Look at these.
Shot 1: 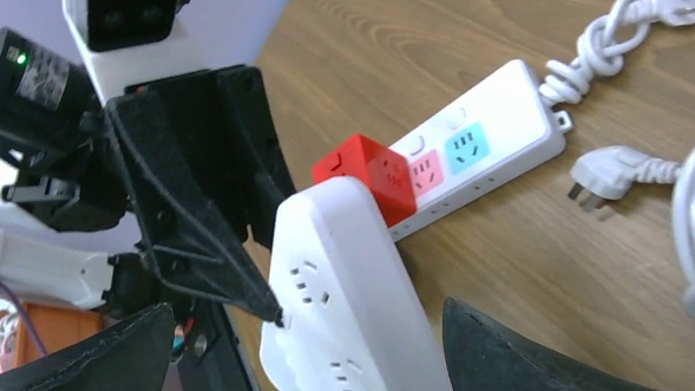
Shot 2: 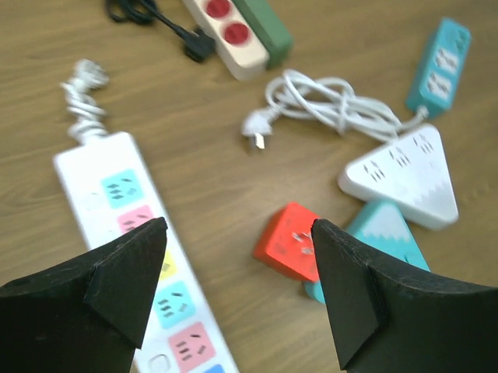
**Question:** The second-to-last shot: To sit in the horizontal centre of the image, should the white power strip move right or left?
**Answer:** left

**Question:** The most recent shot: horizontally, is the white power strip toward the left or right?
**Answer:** right

